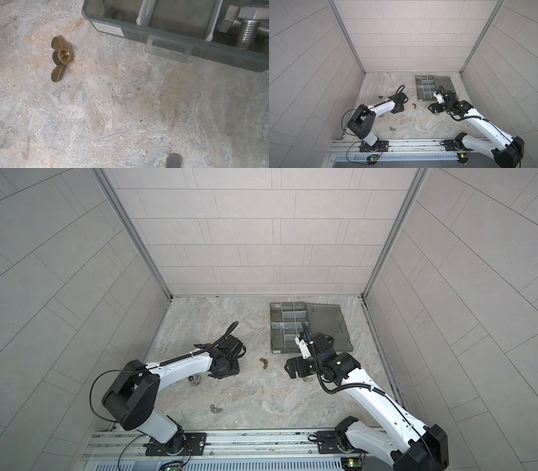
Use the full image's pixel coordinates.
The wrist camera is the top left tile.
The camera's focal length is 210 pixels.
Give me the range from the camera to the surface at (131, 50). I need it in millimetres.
266 millimetres

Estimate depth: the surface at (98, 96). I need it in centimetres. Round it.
26 centimetres

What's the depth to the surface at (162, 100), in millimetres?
252 millimetres

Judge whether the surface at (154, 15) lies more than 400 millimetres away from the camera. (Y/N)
N

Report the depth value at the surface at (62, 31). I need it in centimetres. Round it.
28 centimetres

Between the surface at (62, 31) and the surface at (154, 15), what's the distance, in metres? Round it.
0.12 metres

